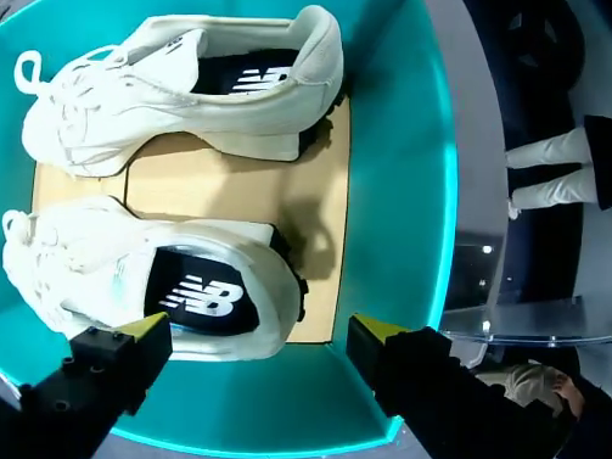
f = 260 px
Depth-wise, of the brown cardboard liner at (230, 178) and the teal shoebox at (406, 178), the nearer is the teal shoebox.
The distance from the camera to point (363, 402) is 152 mm.
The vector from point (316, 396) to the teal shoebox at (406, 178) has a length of 160 mm.
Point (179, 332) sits 145 mm from the camera.
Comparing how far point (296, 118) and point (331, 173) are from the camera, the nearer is point (296, 118).
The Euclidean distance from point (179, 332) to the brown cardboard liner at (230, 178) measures 138 mm.
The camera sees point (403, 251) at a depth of 147 mm.
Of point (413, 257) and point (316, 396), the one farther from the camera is point (316, 396).
